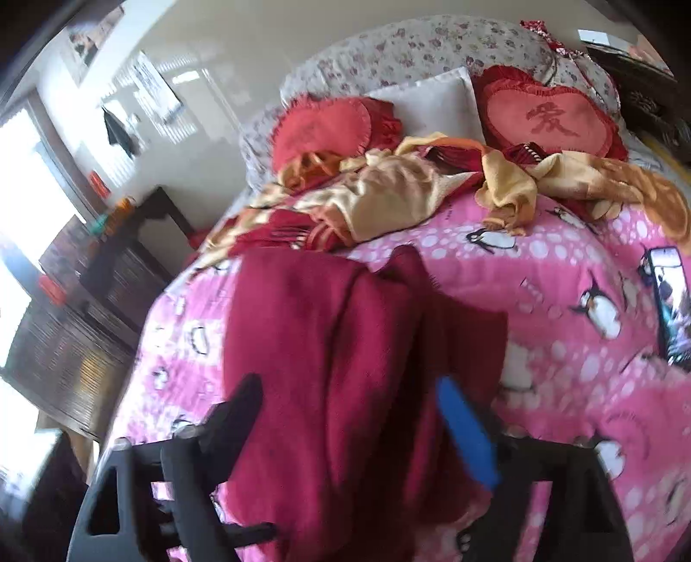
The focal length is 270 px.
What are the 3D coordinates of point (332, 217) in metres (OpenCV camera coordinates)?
(-0.016, -0.102, 0.293)

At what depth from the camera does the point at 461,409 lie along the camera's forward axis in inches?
3.36

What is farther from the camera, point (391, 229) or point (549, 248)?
point (391, 229)

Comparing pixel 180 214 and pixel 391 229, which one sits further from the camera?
pixel 180 214

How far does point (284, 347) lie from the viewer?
0.574 ft

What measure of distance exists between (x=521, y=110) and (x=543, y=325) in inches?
24.07

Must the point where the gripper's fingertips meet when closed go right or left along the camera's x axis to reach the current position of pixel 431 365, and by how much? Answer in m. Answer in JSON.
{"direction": "right", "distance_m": 0.048}

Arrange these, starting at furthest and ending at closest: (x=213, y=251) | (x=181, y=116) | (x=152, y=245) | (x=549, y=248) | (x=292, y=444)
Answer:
(x=152, y=245)
(x=181, y=116)
(x=213, y=251)
(x=549, y=248)
(x=292, y=444)

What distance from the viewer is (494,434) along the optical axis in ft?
0.217

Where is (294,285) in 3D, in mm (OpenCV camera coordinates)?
(-37, -15, 187)

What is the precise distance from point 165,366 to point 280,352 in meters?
0.334

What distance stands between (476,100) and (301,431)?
77.5 centimetres

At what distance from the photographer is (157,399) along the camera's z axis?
0.334 meters

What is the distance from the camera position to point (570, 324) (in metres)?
0.157

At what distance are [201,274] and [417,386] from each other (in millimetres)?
404

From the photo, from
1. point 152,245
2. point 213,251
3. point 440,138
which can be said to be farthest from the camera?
point 152,245

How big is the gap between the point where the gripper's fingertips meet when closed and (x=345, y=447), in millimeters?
43

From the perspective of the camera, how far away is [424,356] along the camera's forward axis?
150 mm

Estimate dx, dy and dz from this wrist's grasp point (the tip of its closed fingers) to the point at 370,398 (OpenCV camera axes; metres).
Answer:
(0.012, 0.014, 0.011)

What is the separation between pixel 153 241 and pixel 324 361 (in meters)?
2.301

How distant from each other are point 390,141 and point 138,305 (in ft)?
7.781

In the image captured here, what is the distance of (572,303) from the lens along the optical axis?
0.530ft

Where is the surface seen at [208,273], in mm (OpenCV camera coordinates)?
(-229, -55, 398)

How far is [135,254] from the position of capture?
175.9 centimetres

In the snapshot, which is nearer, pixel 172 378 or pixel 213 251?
pixel 172 378

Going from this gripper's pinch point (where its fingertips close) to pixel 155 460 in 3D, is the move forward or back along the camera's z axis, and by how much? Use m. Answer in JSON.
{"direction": "back", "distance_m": 0.075}

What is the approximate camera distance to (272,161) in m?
0.724
